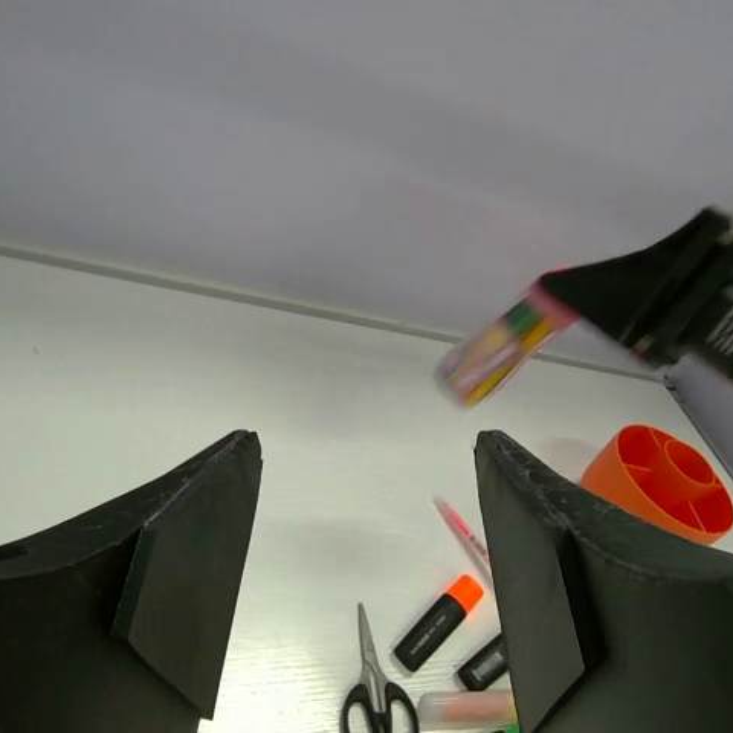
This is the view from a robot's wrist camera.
[INFO] axial distance tip to the scissors at (376, 691): 1.5 cm
